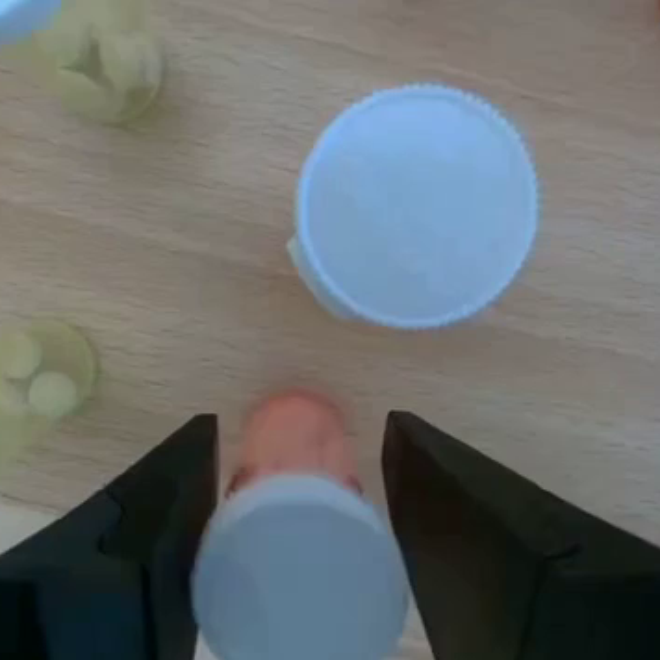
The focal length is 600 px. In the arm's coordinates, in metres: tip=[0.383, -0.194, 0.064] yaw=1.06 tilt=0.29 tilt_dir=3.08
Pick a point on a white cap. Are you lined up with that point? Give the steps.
White cap: pixel (299, 555)
Where the gripper would land: (303, 439)
Error right in the image: about 0.002 m
Error up in the image: about -0.005 m
Image right, in the arm's axes = (cos(yaw), sin(yaw)) = (cos(1.06), sin(1.06)) = (0.489, 0.872)
Image up, in the arm's axes = (-sin(yaw), cos(yaw)) = (-0.872, 0.489)
Move = error right * image right + error up * image up = 0.002 * (0.489, 0.872) + (-0.005) * (-0.872, 0.489) = (0.005, -0.001) m
Goal = tip + move = (0.383, -0.194) + (0.005, -0.001) = (0.388, -0.195) m
Length of the move = sqrt(0.005^2 + (-0.001)^2) = 0.005 m
Lined up (within 0.02 m)? 0.005 < 0.02, so yes
